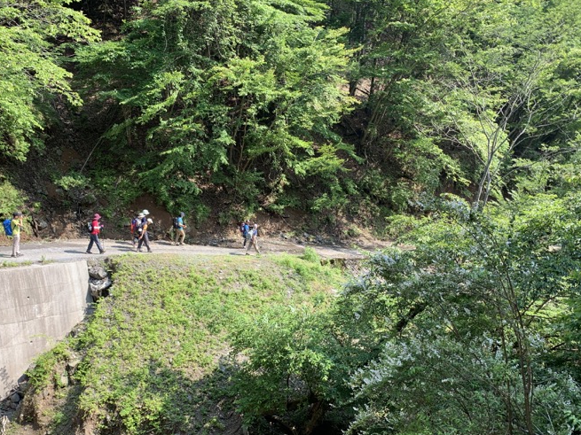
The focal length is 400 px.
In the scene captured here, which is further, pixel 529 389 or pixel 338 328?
pixel 338 328

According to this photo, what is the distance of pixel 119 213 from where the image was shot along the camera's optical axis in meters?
16.5

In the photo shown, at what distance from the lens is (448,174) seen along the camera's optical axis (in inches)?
864

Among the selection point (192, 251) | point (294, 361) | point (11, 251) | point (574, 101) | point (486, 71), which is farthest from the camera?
point (574, 101)

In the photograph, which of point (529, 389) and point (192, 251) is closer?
point (529, 389)

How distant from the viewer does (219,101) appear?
17435 mm

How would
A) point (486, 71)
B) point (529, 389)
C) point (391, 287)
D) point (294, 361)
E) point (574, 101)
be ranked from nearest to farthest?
point (529, 389)
point (391, 287)
point (294, 361)
point (486, 71)
point (574, 101)

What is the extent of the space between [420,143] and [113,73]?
14.0 metres

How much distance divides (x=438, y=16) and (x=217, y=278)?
16.1m

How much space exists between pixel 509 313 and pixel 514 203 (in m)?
7.04

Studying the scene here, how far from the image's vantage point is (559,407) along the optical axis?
441 cm

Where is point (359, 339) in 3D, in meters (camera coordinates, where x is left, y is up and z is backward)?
(-1.42, -2.53, -8.35)

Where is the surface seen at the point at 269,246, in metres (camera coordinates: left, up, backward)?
(0.96, -1.30, -17.85)

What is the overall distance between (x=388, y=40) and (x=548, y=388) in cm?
2080

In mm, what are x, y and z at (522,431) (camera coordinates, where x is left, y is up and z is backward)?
(-2341, -2178, -4148)

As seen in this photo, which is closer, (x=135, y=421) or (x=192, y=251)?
(x=135, y=421)

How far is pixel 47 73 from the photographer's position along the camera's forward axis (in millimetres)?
11498

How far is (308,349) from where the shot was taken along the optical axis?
781 centimetres

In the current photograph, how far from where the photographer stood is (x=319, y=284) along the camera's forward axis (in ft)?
48.9

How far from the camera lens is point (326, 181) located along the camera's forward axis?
20611 millimetres

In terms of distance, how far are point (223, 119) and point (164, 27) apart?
4.10 m

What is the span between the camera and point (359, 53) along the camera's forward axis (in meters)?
23.5

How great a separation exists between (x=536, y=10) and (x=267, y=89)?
1394 centimetres
